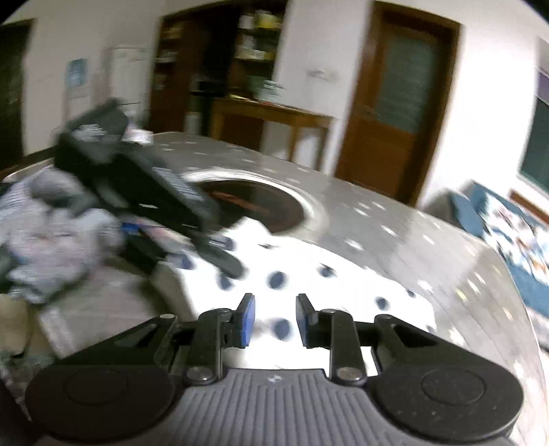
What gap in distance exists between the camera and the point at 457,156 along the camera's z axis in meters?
1.649

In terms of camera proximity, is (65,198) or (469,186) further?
(469,186)

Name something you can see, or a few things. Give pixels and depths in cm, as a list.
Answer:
- spotted garment (308,270): 24.8 cm
- grey table (394,220): 50.7 cm
- wooden door (394,102): 195.3 cm

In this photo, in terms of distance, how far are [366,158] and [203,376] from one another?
2.543m

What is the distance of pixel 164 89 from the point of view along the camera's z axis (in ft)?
10.080

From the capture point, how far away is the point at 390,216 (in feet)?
1.703

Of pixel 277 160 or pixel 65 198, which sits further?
pixel 277 160

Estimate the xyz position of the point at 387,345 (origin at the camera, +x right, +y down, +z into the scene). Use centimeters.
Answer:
(3.4, 3.3, 6.7)

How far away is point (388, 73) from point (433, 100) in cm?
48.9

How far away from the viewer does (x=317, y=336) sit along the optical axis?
100 mm

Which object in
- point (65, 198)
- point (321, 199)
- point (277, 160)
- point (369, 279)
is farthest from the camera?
point (277, 160)

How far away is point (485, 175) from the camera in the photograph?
5.107 feet

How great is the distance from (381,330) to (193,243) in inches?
6.40

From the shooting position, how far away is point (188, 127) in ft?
11.439

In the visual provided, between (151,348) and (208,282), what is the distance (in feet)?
0.449

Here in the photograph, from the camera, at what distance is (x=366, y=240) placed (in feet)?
1.329

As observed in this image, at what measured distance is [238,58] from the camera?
2.341m

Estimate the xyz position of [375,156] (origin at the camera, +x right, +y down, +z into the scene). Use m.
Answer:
(0.973, -0.782, 2.232)
